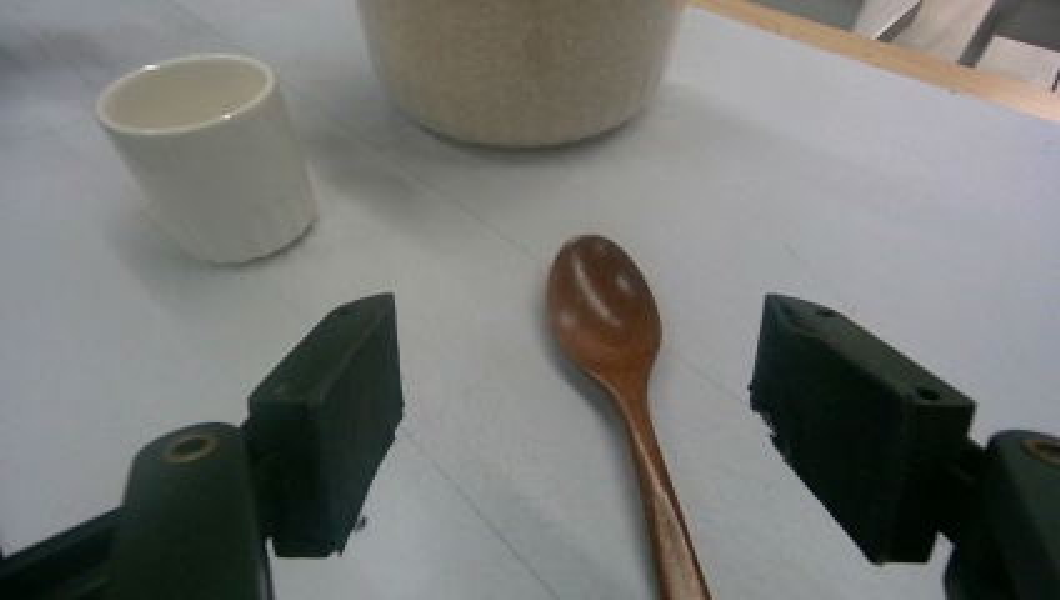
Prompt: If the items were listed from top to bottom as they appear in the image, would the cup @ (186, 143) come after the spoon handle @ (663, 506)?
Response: No.

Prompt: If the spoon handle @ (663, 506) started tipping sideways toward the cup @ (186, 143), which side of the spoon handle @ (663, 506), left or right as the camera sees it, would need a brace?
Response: Left.

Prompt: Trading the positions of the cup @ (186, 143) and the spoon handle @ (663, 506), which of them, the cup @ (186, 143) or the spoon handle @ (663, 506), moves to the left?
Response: The spoon handle.

